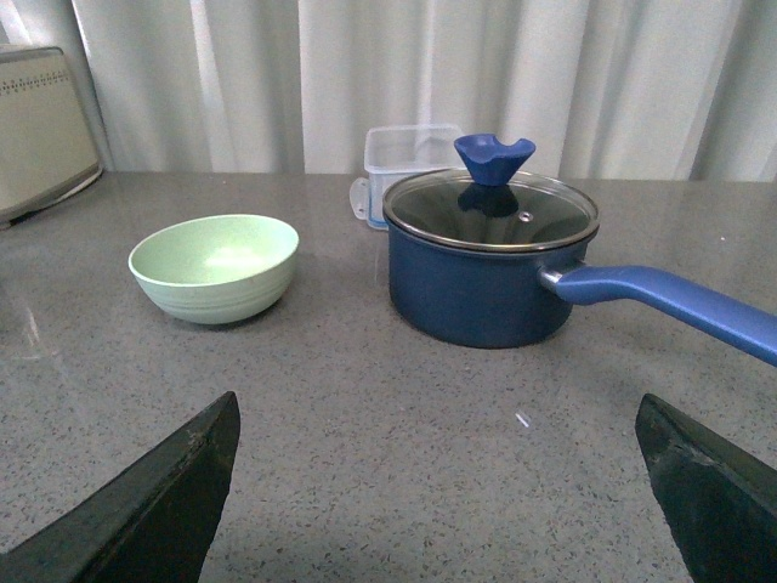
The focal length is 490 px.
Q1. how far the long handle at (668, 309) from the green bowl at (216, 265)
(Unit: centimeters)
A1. 37

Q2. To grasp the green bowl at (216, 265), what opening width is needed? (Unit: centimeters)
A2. 12

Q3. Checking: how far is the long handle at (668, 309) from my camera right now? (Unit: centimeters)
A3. 26

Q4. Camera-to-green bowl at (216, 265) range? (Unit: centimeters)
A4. 45

